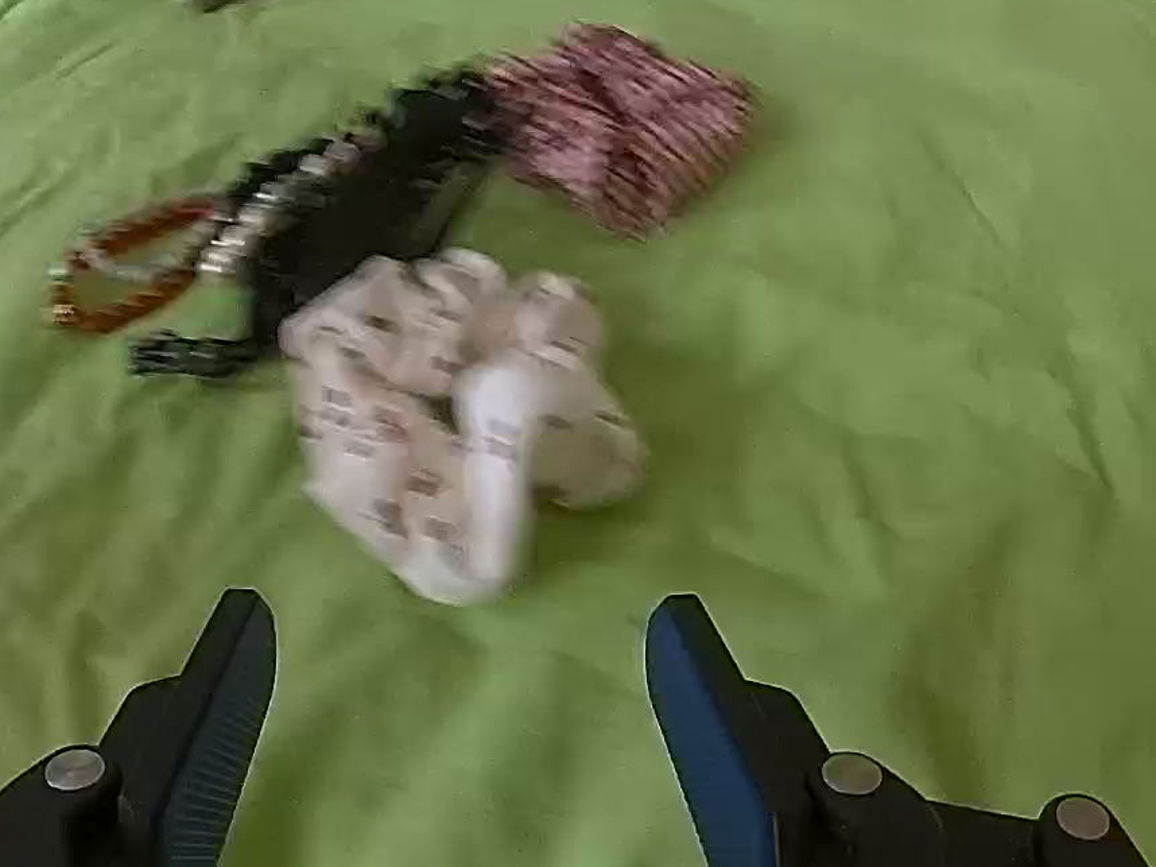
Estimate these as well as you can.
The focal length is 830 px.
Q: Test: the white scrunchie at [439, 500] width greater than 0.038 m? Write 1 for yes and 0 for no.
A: 1
